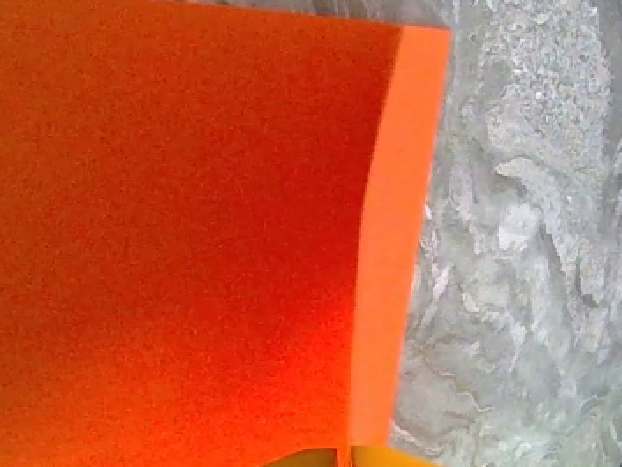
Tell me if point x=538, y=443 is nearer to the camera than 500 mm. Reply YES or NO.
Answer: YES
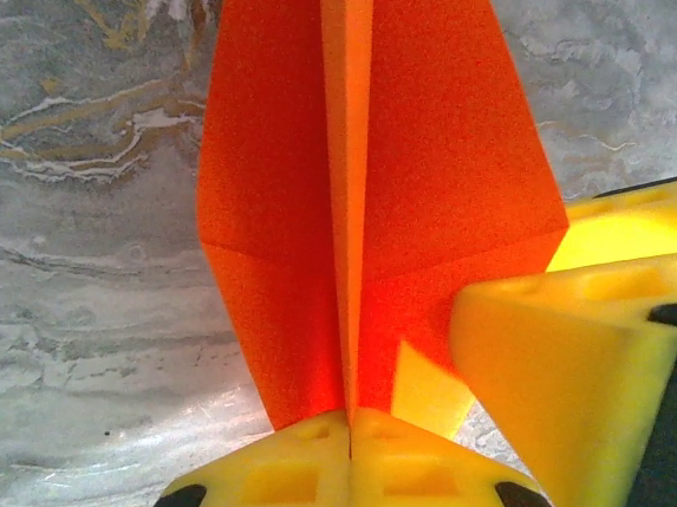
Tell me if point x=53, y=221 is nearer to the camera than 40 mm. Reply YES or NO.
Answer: NO
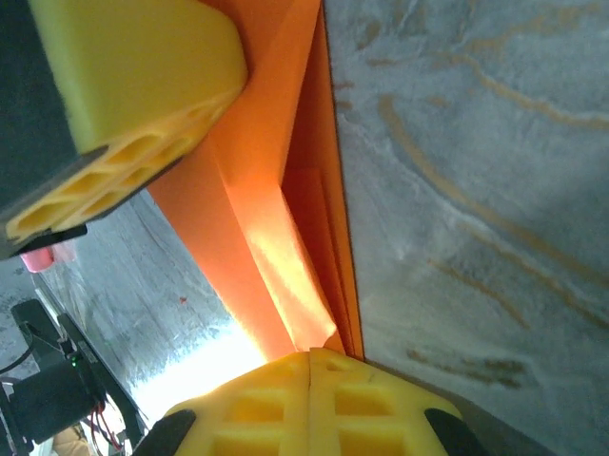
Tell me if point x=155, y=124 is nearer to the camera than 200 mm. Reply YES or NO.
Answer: YES
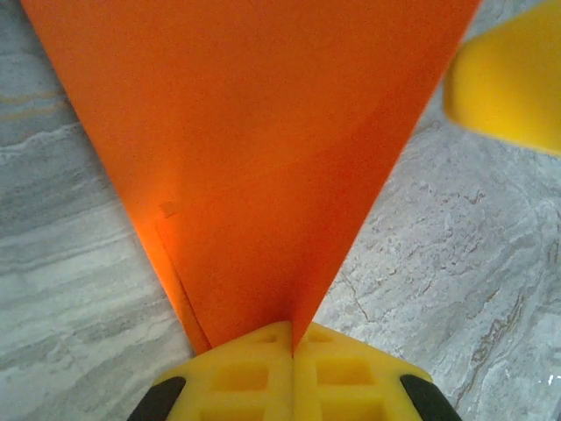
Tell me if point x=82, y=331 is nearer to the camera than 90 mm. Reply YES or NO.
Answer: YES
